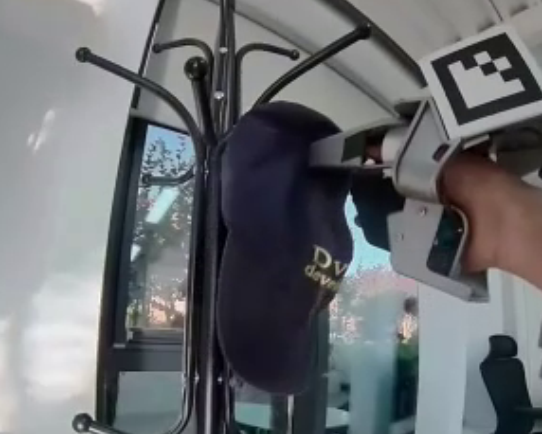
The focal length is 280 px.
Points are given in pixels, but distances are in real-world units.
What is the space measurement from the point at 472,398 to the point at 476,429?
8.45 inches

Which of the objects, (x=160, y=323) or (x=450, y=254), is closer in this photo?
(x=450, y=254)

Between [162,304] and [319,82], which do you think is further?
[319,82]

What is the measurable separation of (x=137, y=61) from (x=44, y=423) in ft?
2.545

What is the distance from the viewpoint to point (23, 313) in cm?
32.9

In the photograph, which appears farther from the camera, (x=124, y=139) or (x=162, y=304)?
(x=162, y=304)

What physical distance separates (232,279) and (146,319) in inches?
23.52

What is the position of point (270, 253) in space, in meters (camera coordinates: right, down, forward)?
(0.000, 0.028, 0.229)

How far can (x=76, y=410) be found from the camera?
1.043ft

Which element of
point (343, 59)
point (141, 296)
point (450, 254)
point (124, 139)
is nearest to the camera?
point (450, 254)

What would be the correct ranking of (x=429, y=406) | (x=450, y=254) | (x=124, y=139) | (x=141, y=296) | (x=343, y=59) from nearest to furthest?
(x=450, y=254) < (x=124, y=139) < (x=141, y=296) < (x=429, y=406) < (x=343, y=59)

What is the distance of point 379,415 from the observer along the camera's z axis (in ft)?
4.047

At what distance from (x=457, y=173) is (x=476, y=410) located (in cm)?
232.5

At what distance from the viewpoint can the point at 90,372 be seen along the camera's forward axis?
35.5cm

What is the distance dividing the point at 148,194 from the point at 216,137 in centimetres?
55.4

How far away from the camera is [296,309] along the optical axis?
0.228 meters

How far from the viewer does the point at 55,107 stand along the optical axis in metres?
0.481

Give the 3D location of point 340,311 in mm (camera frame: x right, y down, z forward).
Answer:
(309, 396, 1196)

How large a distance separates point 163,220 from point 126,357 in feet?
1.333

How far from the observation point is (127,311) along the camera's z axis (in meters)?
0.661

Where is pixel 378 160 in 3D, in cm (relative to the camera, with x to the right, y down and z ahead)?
(7.6, -4.2, 21.2)

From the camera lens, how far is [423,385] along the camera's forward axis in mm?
1254

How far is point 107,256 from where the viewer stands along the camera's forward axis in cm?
44.8
